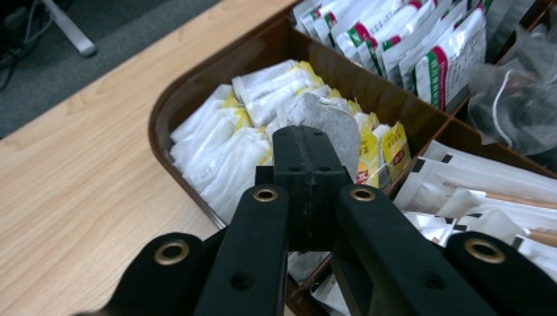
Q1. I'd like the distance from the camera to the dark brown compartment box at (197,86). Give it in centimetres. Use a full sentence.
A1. The distance from the camera to the dark brown compartment box at (197,86) comes out to 17.7 centimeters.

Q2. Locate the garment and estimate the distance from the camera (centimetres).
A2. This photo doesn't show any garment.

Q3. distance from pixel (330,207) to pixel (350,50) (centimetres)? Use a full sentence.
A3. distance from pixel (330,207) to pixel (350,50) is roughly 12.8 centimeters

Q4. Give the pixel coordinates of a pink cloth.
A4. I don't see a pink cloth.

